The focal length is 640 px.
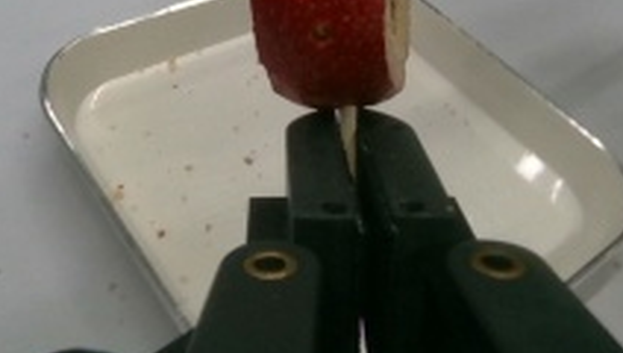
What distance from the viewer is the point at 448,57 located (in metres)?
0.247

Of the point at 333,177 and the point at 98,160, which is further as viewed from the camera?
the point at 98,160

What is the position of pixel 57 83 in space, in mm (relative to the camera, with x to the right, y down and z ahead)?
(-79, -29, 193)

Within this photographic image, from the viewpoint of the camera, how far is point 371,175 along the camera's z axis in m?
0.087

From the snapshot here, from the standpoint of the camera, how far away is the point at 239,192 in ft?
0.642

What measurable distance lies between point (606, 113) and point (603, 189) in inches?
2.31

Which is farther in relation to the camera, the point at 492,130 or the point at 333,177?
the point at 492,130

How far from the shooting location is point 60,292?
16.8 centimetres

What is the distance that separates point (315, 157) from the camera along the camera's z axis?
0.091 m

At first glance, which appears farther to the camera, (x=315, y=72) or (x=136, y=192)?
(x=136, y=192)

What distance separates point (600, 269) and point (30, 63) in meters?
0.202

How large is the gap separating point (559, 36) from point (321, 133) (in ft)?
0.750

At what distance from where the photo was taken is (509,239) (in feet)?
0.673

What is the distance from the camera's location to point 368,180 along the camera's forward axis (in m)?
0.088

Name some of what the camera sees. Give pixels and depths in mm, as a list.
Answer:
- lowest slice (330, 7): 86 mm
- thin wooden skewer (345, 125): 98 mm

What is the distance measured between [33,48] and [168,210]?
88 millimetres

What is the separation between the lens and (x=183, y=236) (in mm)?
182

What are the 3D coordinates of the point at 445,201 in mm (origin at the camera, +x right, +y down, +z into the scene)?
(16, 3, 80)
